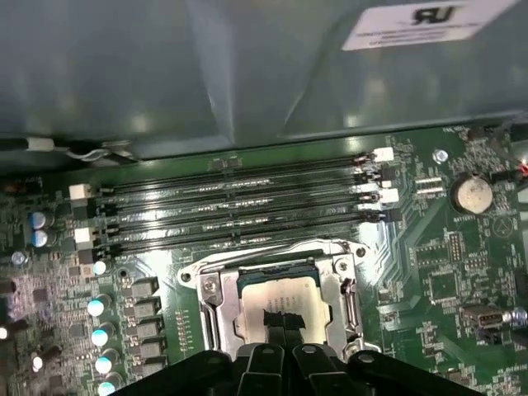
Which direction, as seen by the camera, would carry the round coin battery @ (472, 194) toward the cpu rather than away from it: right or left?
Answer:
left
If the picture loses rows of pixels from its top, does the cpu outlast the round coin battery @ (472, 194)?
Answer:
yes
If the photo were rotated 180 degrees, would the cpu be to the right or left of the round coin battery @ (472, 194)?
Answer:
right
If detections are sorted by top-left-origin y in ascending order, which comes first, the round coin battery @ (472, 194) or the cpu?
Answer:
the round coin battery
